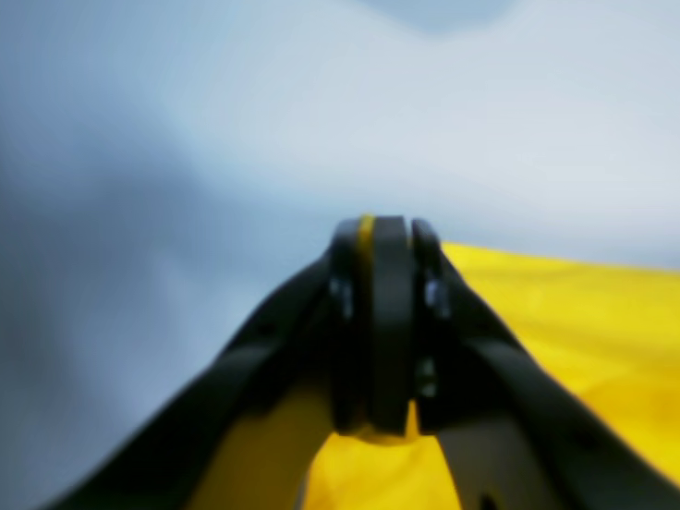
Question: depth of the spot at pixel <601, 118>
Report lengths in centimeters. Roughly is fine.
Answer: approximately 23 cm

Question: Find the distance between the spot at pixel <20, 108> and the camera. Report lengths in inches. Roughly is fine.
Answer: approximately 11 in

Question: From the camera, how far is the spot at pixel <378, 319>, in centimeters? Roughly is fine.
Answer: approximately 9 cm

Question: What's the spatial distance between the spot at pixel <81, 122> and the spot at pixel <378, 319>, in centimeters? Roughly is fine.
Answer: approximately 25 cm

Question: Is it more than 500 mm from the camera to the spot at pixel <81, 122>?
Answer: no

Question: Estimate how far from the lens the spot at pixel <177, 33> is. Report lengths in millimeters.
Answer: approximately 280 mm

